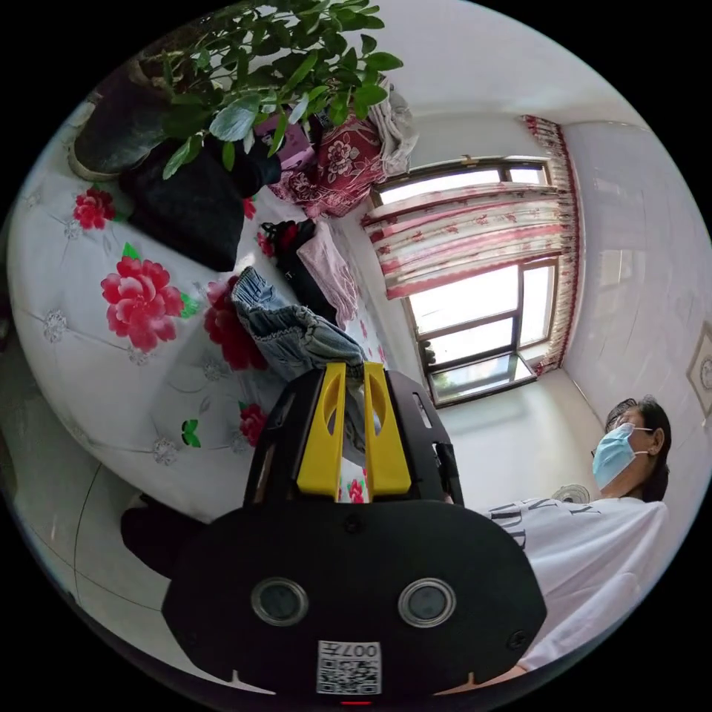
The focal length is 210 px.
(1) Say the depth of pixel (178,354). (Unit: cm) Round it. Leave out the unit.
Solution: 23
(2) How far off is pixel (521,277) from whoever took this picture (cm)? Round it. Leave out the unit.
Solution: 186
(3) Along the viewing direction, how far away is pixel (368,340) (cm)? Round it. Leave out the unit.
Solution: 163
(4) How do pixel (294,274) and pixel (489,222) compare, which is closer to the camera?
Solution: pixel (294,274)
(5) In this picture, how far from the camera is pixel (460,190) (cm)? Round it. Leave out the unit.
Solution: 116
(6) Give the 3D distance separating pixel (224,300) and pixel (521,277). (Unit: cm) Round it. Leave out the unit.
Solution: 279
